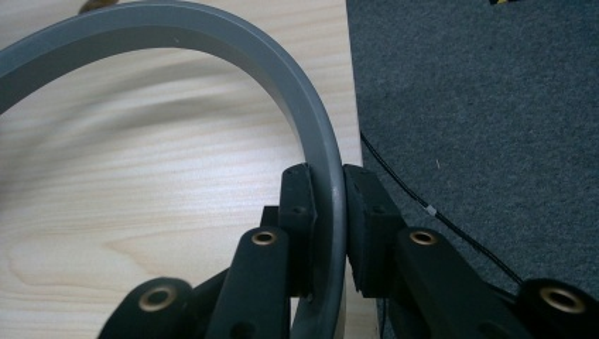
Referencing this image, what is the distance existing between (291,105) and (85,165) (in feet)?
0.557

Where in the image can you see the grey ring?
[311,127]

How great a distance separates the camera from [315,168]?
0.100 m

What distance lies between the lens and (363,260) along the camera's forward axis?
3.01 inches

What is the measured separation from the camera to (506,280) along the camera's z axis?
0.668 metres

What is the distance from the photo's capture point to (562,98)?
83.4 centimetres

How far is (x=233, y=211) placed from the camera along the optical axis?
164mm

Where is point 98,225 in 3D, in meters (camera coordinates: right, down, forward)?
(-0.119, 0.033, 0.180)

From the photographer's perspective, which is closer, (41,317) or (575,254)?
(41,317)

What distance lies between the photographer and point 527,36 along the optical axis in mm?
954

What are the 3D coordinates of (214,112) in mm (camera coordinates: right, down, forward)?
(-56, -37, 203)

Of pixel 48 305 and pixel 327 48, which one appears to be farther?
pixel 327 48

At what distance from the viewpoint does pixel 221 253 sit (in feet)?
0.506

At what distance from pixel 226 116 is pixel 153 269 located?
0.325 feet

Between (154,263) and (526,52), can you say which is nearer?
(154,263)

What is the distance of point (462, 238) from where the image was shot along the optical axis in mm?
729

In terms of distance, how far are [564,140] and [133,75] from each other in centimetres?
97.3
